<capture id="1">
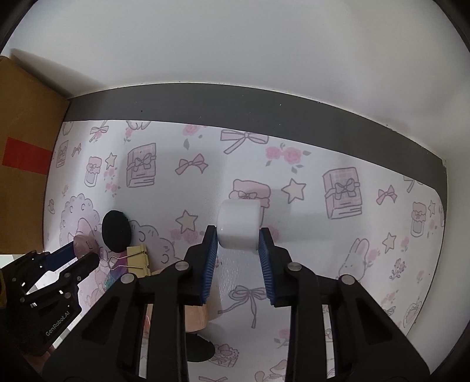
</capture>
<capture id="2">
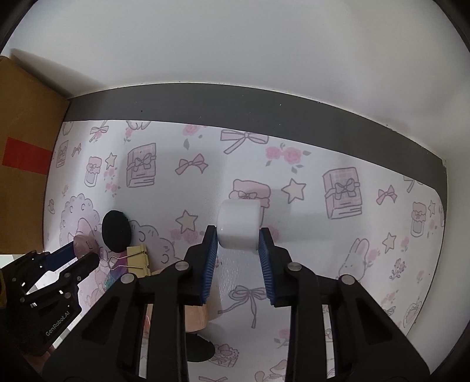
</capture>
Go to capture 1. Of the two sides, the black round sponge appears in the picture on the left.
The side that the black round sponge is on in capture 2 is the left.
